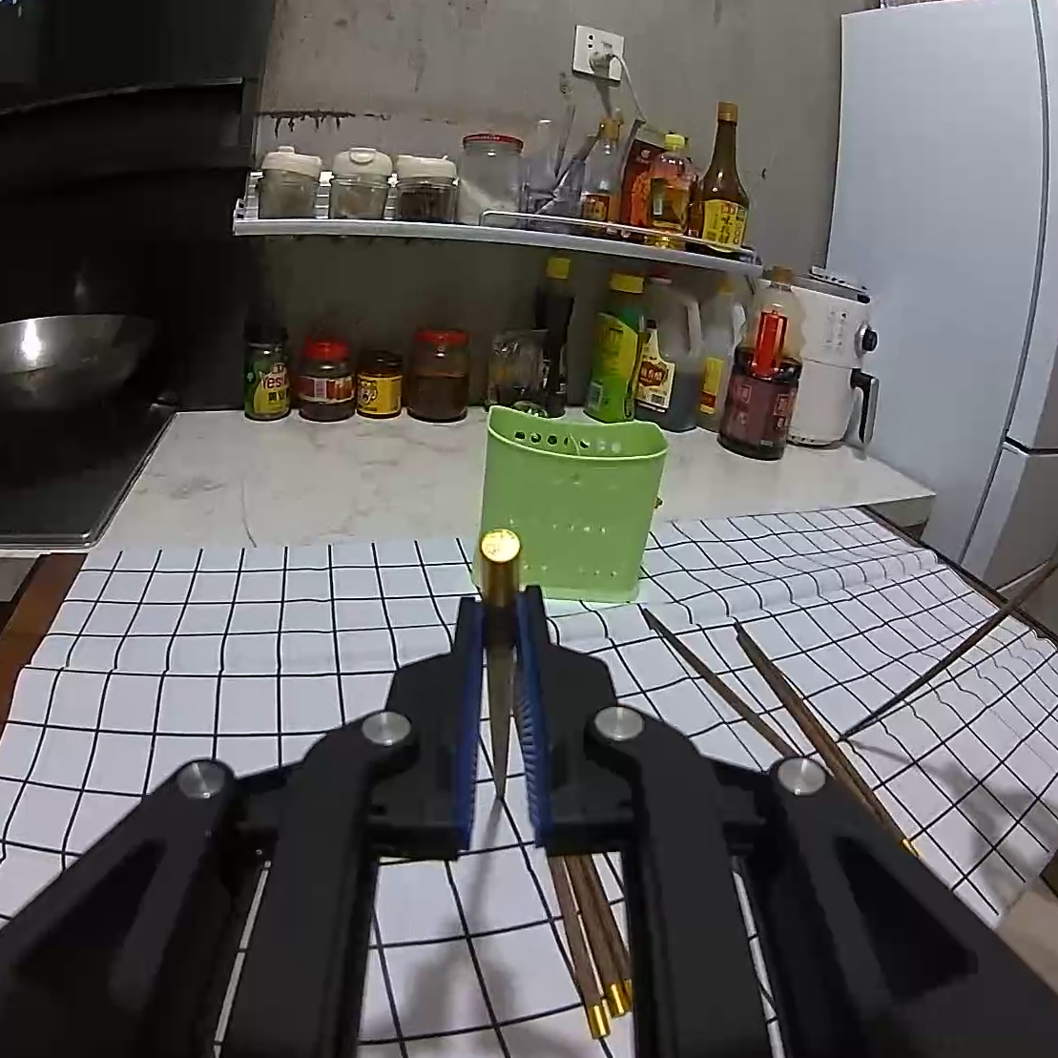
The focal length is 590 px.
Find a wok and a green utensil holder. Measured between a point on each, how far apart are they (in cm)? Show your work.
Wok: pixel (99, 361), depth ≈ 54.9 cm
Green utensil holder: pixel (576, 489), depth ≈ 43.5 cm
Offset across the image ≈ 52.5 cm
Depth offset = 54.9 - 43.5 = 11.4 cm
Straight-line distance = √(offset across the image² + depth offset²) = √(52.5² + 11.4²) = 53.7 cm
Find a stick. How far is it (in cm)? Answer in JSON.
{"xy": [767, 731], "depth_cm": 33.0}
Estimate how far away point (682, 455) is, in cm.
82.9
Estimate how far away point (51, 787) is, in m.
0.222
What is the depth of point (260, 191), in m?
0.655
